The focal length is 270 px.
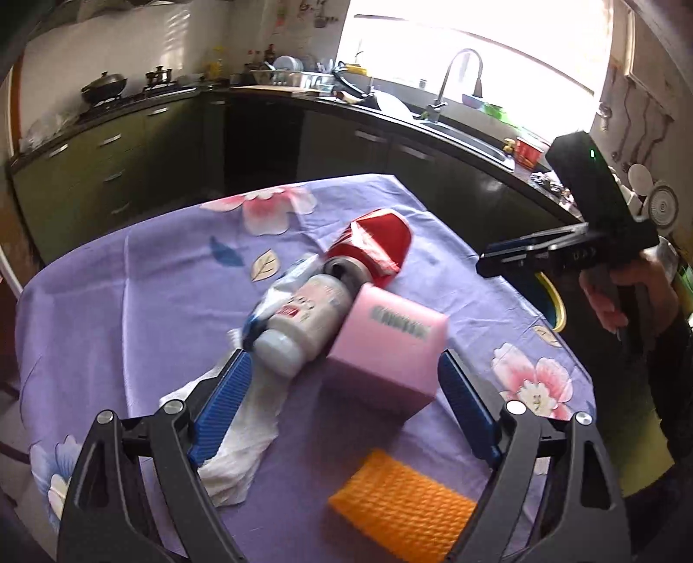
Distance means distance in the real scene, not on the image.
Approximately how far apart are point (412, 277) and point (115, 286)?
0.35 metres

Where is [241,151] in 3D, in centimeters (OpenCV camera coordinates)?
(-55.1, -71.1, 123.2)

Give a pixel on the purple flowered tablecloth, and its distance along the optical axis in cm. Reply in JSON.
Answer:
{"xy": [143, 276], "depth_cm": 23.3}

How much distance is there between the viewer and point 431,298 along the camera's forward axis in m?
0.30

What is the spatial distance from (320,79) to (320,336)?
149.3 cm

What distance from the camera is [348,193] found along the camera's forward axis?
0.41 meters

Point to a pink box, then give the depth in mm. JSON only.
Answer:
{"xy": [389, 347], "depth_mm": 177}

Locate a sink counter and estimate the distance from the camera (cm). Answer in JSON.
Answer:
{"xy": [467, 134], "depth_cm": 105.7}

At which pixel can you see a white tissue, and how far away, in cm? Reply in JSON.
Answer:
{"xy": [242, 425], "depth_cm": 15.7}

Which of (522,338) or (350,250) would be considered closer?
(350,250)

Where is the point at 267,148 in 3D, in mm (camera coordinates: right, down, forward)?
(-369, -650, 1126)

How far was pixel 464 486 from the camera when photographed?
0.15m

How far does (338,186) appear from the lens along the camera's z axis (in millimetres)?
411

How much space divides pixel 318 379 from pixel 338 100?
1.07 m

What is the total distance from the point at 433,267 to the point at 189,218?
1.067 ft

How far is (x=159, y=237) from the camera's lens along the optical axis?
0.26 meters

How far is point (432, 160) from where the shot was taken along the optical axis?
754 millimetres

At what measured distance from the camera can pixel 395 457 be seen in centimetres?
17.0

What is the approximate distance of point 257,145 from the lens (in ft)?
3.77

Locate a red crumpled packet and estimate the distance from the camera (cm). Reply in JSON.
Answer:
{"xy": [377, 243], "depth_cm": 27.3}

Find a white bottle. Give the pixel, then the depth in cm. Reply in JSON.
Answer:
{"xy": [303, 321], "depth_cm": 19.1}

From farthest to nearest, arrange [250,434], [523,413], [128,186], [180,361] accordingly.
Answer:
1. [128,186]
2. [180,361]
3. [250,434]
4. [523,413]

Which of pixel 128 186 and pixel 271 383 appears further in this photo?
pixel 128 186
